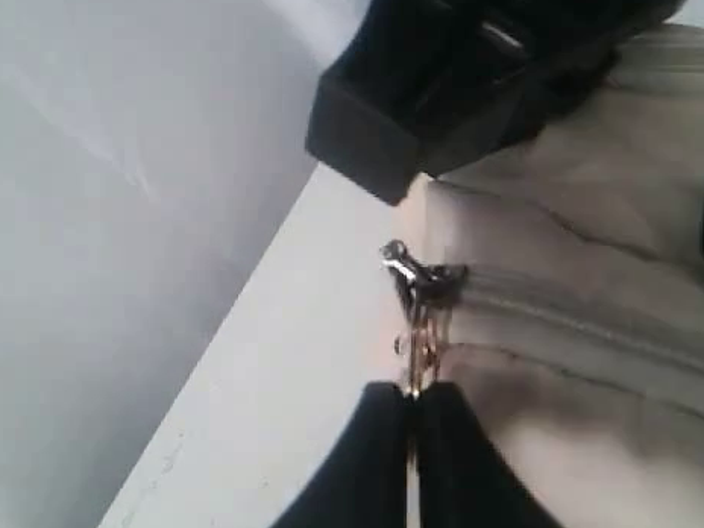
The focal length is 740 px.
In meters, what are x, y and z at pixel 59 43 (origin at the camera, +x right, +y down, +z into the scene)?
(-0.216, -0.165, 0.570)

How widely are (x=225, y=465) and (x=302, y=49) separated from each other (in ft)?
1.495

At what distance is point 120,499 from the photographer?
1.812 feet

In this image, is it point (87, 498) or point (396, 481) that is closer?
point (396, 481)

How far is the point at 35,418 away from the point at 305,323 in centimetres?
21.5

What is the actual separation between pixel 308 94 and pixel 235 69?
4.26 inches

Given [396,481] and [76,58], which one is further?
[76,58]

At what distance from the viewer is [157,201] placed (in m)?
0.650

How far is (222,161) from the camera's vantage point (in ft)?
2.315

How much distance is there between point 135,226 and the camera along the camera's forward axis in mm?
636

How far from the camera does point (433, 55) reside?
0.147m

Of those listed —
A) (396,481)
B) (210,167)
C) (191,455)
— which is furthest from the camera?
(210,167)

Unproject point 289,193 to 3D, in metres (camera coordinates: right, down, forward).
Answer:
(-0.066, -0.074, 0.784)

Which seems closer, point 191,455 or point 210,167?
point 191,455

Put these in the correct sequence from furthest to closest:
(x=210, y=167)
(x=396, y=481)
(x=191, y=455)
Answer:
(x=210, y=167)
(x=191, y=455)
(x=396, y=481)

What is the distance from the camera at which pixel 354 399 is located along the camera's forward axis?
47.3cm

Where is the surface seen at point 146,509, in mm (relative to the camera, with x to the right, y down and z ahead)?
(-139, 166, 530)

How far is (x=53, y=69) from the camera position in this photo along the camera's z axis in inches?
22.33

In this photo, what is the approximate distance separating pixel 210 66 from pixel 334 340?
31.2 cm

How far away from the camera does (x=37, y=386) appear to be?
58.0 centimetres

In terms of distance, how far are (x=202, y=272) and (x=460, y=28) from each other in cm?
57.2

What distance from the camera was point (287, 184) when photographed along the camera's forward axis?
2.561ft

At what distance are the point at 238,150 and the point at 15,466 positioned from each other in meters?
0.326
